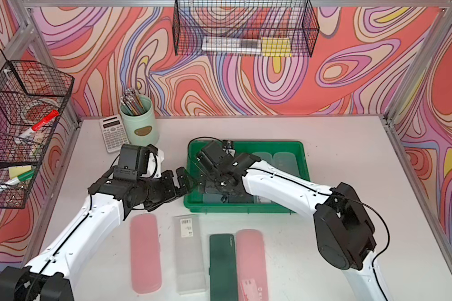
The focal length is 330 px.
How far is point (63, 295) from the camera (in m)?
0.42
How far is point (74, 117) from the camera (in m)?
1.24
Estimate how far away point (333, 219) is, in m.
0.54
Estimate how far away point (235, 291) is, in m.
0.83
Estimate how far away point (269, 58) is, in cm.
109.1
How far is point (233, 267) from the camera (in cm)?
85.8
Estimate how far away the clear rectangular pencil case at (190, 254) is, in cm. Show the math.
Edges: (174, 255), (207, 253)
Real span ≈ 9.1 cm
Apparent span = √((207 − 174)² + (255 − 253)²) = 33 px
Distance from the camera = focal length × real span ÷ apparent span = 330 × 9.1 ÷ 33 = 91.0 cm
